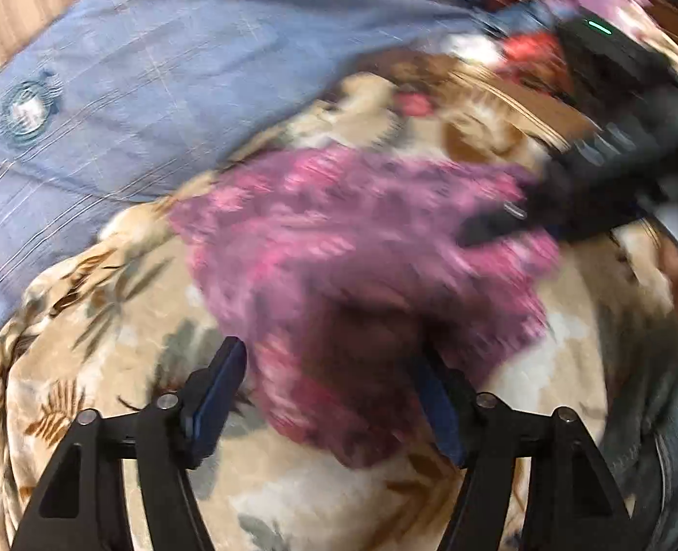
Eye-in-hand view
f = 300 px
the spot at <390, 42> camera distance: 385mm
the spot at <158, 211> camera distance: 356mm
line length the spot at <495, 109> to the spot at <477, 34>: 264mm
dist the spot at <449, 484> to the spot at <158, 211>: 442mm
depth diff the spot at <477, 34> - the spot at <175, 369>: 186mm
the spot at <495, 109> depth: 323mm
more distant: the spot at <449, 484> or the spot at <445, 124>: The spot at <445, 124>
